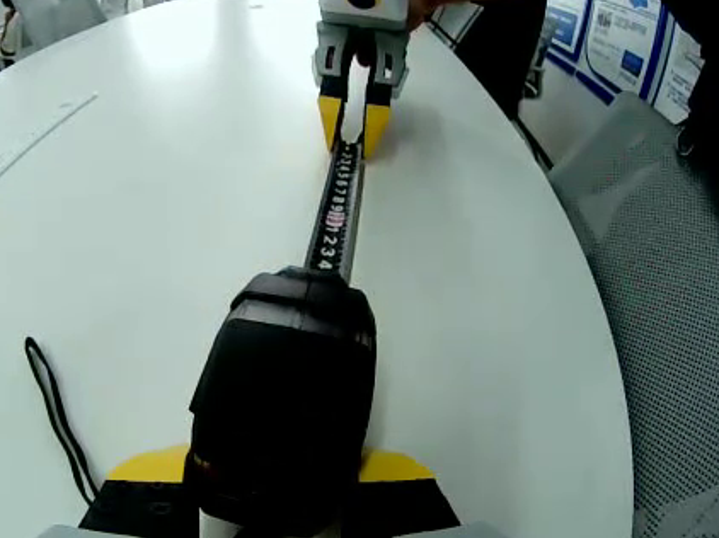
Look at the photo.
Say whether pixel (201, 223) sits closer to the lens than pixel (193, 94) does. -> Yes
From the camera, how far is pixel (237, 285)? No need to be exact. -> 0.20 m
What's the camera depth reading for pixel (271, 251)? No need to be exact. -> 0.22 m
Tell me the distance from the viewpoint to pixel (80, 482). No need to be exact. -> 0.10 m
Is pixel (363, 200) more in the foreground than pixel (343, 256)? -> No
